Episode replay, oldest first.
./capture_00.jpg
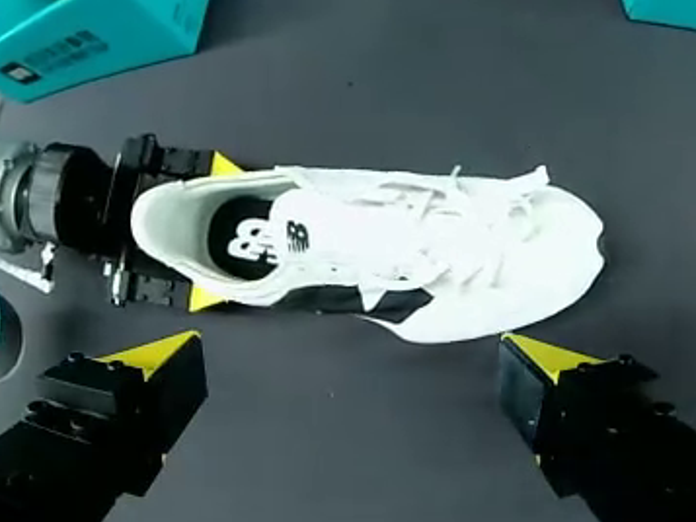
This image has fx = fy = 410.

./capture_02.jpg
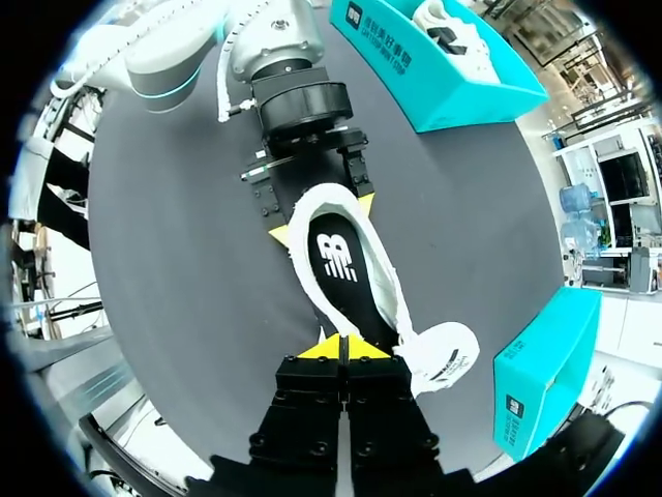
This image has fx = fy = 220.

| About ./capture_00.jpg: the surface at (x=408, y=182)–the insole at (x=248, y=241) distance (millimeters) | 130 |
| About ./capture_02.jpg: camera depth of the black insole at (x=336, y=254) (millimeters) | 230 |
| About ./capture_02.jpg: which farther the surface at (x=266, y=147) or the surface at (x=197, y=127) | surface at (x=197, y=127) |
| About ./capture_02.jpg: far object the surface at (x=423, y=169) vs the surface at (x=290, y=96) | surface at (x=423, y=169) |
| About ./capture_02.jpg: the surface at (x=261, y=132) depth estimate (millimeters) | 257 |
